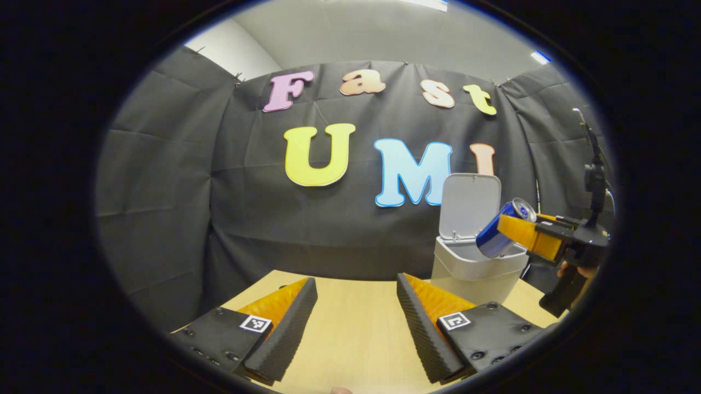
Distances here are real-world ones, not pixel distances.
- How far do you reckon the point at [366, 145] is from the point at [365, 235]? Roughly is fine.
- approximately 45 cm
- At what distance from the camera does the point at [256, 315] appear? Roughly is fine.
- approximately 7 cm
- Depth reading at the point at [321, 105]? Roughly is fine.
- approximately 76 cm
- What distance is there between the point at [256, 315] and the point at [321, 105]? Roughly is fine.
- approximately 94 cm
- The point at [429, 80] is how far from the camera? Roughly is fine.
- approximately 71 cm
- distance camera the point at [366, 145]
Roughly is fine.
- approximately 74 cm
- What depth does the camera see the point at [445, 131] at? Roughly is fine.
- approximately 71 cm
